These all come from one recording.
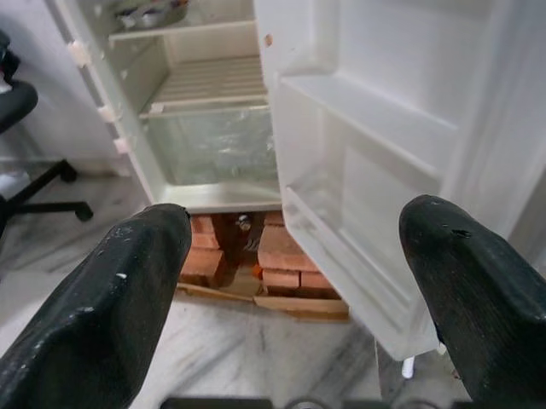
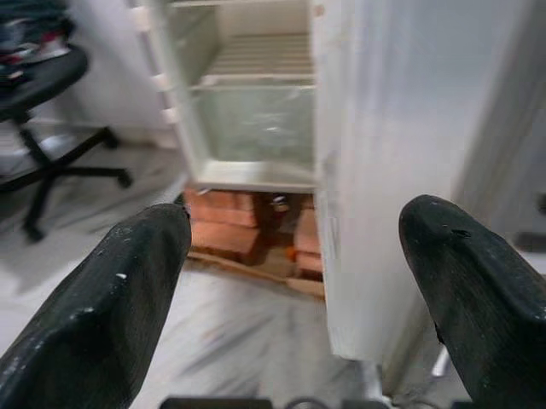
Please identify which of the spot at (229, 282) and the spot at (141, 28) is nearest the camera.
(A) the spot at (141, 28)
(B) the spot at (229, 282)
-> (A)
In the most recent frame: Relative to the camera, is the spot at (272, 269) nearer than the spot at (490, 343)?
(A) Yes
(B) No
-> (B)
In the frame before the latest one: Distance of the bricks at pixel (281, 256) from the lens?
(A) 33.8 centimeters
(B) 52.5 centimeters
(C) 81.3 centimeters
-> (C)
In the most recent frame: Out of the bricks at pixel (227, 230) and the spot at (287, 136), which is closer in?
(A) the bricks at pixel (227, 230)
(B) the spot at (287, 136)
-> (B)
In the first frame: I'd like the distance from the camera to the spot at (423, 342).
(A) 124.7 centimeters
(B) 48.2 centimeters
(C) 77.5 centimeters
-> (B)
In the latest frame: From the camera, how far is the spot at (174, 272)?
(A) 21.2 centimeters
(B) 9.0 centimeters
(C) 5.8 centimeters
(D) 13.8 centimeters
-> (B)
